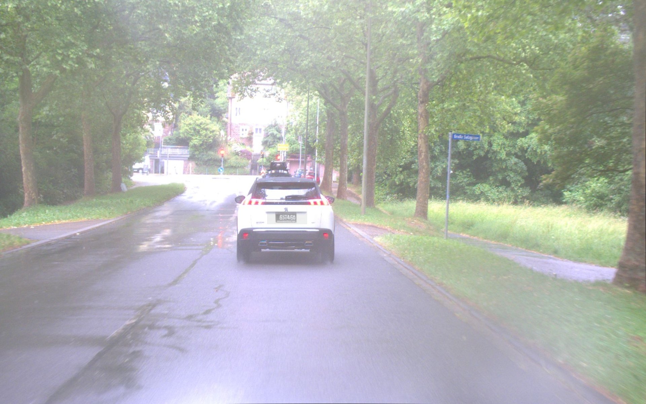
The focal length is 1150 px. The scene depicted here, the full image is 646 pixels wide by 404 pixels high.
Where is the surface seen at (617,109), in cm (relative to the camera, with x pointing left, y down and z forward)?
(-724, -215, 2815)

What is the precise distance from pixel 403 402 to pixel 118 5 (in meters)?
35.9

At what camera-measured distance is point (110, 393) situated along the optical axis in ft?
26.7

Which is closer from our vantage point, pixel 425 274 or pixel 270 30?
pixel 425 274

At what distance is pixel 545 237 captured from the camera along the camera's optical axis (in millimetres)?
45429

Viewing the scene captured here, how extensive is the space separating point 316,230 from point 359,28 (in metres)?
32.0

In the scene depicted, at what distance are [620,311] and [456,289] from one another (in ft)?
9.45

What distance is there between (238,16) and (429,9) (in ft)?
28.8

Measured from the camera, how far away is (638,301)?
1507cm

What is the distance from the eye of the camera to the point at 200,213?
64.8 feet

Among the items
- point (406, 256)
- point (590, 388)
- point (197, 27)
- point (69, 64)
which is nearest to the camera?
point (590, 388)

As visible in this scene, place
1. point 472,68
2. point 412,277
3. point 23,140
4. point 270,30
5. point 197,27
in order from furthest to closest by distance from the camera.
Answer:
point 23,140, point 270,30, point 197,27, point 472,68, point 412,277

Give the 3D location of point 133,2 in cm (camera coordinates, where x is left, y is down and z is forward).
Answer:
(689, -712, 4230)

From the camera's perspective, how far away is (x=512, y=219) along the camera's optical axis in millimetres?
57873

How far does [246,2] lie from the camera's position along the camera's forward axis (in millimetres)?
42720

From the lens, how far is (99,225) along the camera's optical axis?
3281 centimetres

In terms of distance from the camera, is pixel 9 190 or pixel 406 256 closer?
pixel 406 256

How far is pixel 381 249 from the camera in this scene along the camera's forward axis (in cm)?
2458

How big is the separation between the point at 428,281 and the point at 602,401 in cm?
921

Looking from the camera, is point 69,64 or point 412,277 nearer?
point 412,277

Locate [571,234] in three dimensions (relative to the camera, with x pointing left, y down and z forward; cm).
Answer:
(-987, 142, 4542)

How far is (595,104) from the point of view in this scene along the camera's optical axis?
26.4 m

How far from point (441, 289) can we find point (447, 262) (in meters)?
3.26
